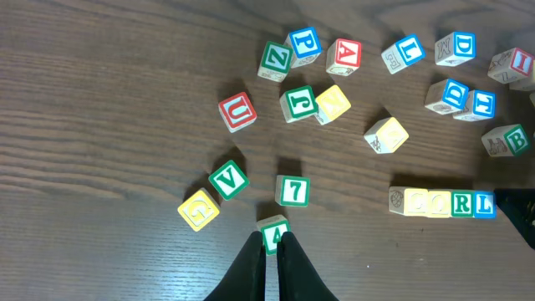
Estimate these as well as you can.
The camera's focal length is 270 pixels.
### Asked to hand over the left-hand one of the two as seen in the picture, which would you give, the yellow cube at (199,208) or the blue-edged cube at (446,97)?
A) the blue-edged cube B) the yellow cube
B) the yellow cube

### If pixels are streamed from the bottom row upward, does the blue-edged cube at (446,97) arrive after the yellow cube at (199,208)?
A) yes B) no
A) yes

### Between the blue-edged cube at (446,97) and the image centre, which has the smaller pixel x-coordinate, the object or the centre?
A) the object B) the centre
B) the centre

